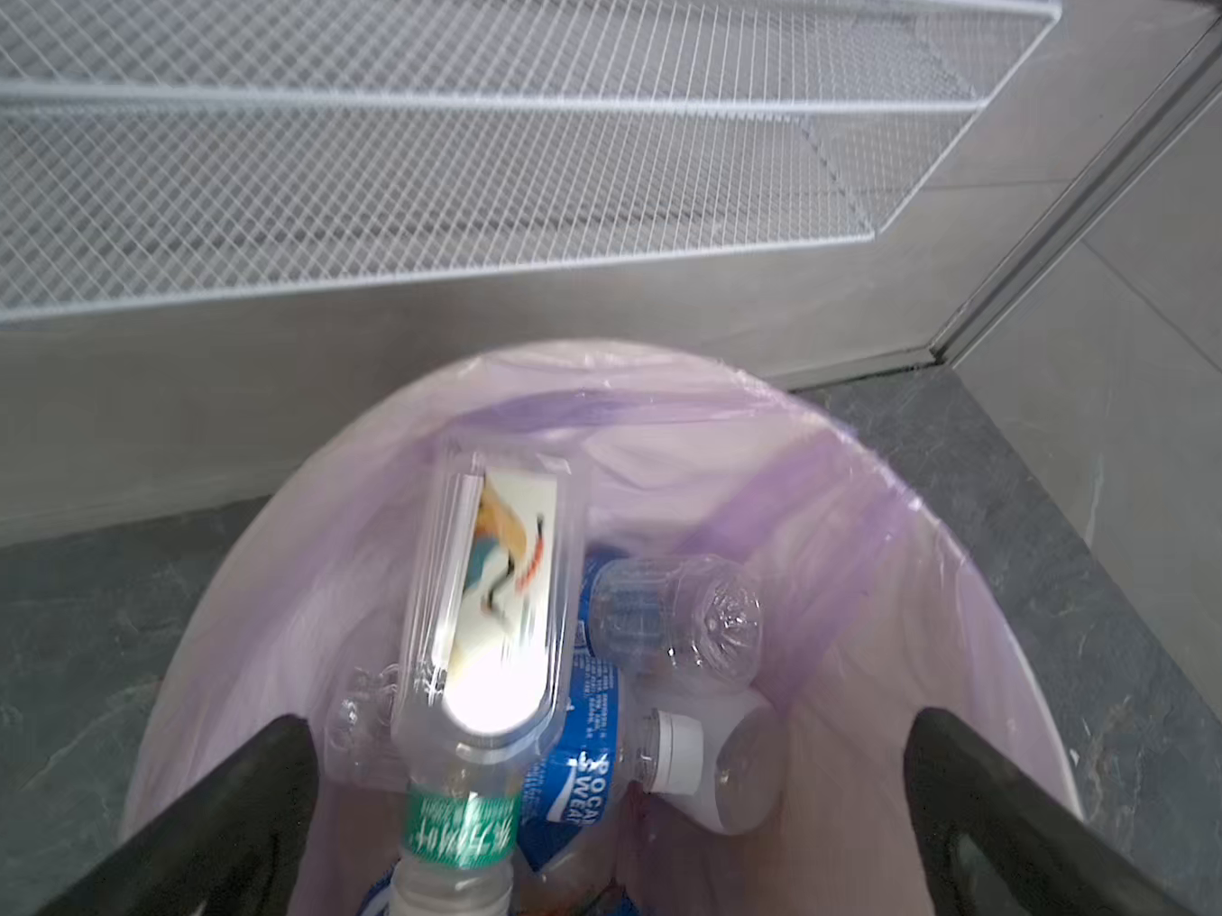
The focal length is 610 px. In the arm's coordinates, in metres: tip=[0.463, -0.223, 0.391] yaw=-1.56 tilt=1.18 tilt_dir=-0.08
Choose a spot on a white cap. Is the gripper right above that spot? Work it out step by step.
White cap: at (677, 728)
Where the gripper would land: (482, 909)
Gap right in the image ≈ 0.068 m
Gap up in the image ≈ 0.049 m
Image right, in the arm's axes = (cos(yaw), sin(yaw)) = (cos(-1.56), sin(-1.56)) = (0.011, -1.000)
Image up, in the arm's axes = (-sin(yaw), cos(yaw)) = (1.000, 0.011)
Move = gap right · image right + gap up · image up = 0.068 · (0.011, -1.000) + 0.049 · (1.000, 0.011) = (0.050, -0.067) m
Goal = tip + move = (0.463, -0.223) + (0.050, -0.067) = (0.513, -0.290) m
Length of the move = √(0.050² + (-0.067)²) = 0.084 m
Lined up (within 0.02 m)? 0.084 ≥ 0.02, so no
